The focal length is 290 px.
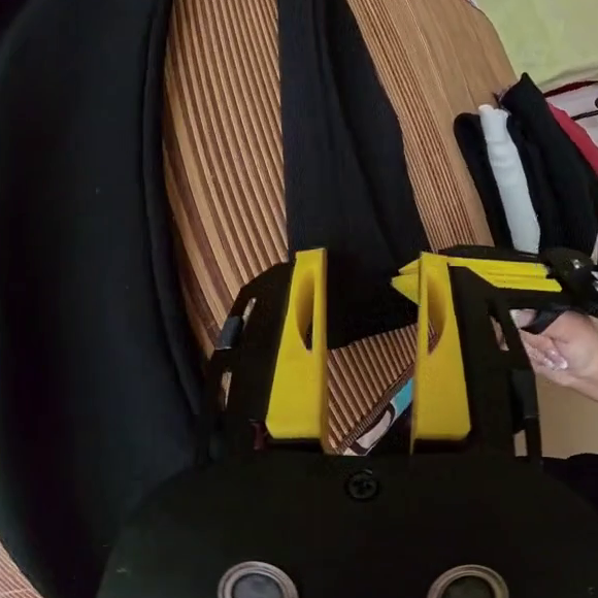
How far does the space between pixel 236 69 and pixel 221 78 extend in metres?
0.021

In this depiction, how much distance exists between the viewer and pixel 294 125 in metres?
0.229

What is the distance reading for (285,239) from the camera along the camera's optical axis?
23.6 cm

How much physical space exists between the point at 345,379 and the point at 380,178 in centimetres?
21.5

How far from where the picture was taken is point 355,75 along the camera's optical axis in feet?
0.901

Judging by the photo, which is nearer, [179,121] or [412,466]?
[412,466]

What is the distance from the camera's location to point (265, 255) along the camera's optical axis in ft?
0.743

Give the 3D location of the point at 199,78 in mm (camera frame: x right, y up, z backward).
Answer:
(-92, 169, -191)

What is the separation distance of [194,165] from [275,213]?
0.074 meters

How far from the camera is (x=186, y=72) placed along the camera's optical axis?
0.185 meters

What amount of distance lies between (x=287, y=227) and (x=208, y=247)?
2.57 inches

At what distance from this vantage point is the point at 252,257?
0.221 meters

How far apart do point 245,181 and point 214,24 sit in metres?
0.161

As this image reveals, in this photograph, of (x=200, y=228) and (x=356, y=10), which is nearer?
(x=200, y=228)

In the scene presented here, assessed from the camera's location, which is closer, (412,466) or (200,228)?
(412,466)

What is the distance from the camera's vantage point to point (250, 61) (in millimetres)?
213

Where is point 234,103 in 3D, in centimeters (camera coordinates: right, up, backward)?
(-6.3, 15.6, -20.9)

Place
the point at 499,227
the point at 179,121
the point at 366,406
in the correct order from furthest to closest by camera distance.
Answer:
the point at 499,227
the point at 366,406
the point at 179,121

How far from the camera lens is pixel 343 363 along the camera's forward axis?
0.849ft

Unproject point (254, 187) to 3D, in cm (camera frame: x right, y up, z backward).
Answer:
(-3.8, 8.6, -22.2)

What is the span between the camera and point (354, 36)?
10.75 inches

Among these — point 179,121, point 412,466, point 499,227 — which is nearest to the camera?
point 412,466

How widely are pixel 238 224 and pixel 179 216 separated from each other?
0.044m
